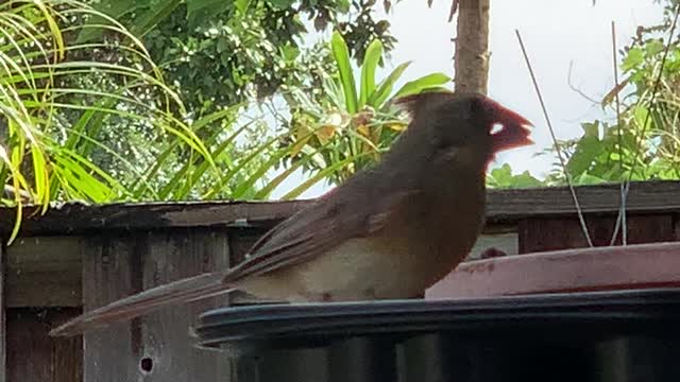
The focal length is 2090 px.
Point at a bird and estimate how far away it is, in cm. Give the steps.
Pixel: (364, 222)
Opposite edges: (50, 332), (530, 124)
Size in the image = sqrt((530 - 50)^2 + (332 - 124)^2) = 523 px
Actual size: about 21.5 cm
Distance = focal length * actual size / size in the image = 2090 * 21.5 / 523 = 85.9 cm
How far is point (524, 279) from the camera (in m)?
0.733
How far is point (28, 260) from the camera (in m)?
1.158
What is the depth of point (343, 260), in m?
0.858
